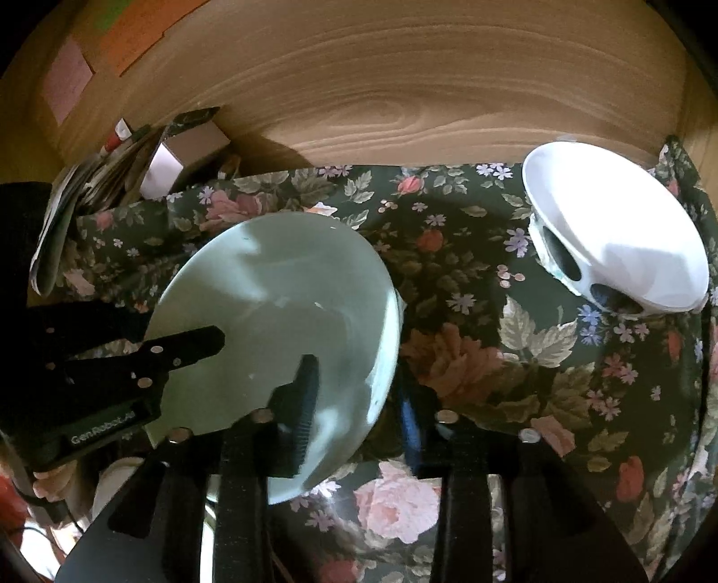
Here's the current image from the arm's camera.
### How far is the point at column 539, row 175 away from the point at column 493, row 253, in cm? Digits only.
6.1

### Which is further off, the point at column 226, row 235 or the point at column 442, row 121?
point at column 442, row 121

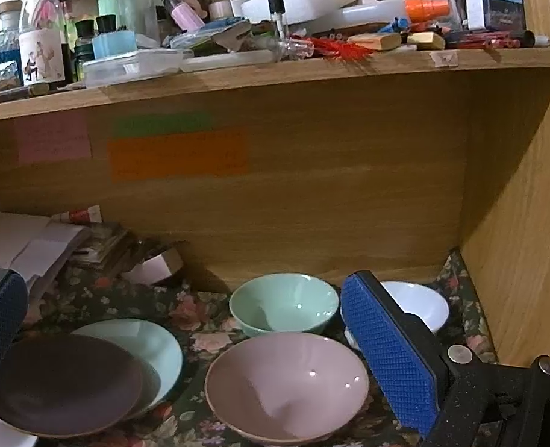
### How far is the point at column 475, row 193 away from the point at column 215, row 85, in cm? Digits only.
39.2

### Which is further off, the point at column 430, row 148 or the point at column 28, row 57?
point at column 430, row 148

